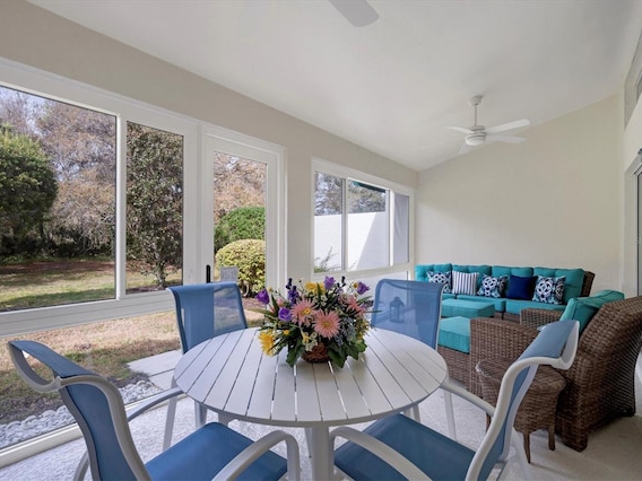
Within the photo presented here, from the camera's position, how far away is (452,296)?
526 centimetres

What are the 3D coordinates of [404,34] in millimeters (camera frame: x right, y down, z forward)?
(624, -1555, 2621)

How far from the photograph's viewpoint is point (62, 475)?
185 cm

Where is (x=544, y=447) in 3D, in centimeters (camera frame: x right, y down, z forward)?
(136, 126, 214)

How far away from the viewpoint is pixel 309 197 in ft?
12.5

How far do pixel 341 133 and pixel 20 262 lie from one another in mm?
3409

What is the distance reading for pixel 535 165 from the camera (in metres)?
5.49

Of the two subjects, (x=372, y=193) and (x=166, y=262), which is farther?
(x=372, y=193)

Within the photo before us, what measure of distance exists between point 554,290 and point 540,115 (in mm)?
2526

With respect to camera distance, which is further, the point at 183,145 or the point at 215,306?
the point at 183,145

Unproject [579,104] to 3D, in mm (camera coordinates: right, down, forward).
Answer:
(3674, -1940, 5010)

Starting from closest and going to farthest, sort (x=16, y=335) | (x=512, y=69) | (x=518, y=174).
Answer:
(x=16, y=335) → (x=512, y=69) → (x=518, y=174)

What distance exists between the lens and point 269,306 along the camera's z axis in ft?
4.91

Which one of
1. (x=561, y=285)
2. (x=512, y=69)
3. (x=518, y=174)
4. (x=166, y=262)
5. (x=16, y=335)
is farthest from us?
(x=518, y=174)

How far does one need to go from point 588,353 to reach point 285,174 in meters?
2.78

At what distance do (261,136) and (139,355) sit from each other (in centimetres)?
214

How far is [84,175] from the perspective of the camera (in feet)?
7.25

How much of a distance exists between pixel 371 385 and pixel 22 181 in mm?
2204

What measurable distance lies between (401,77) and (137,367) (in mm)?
3327

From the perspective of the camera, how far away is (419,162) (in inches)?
237

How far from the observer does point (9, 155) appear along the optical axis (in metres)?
1.90

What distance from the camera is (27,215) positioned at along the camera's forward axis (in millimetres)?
1966

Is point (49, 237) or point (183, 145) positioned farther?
point (183, 145)
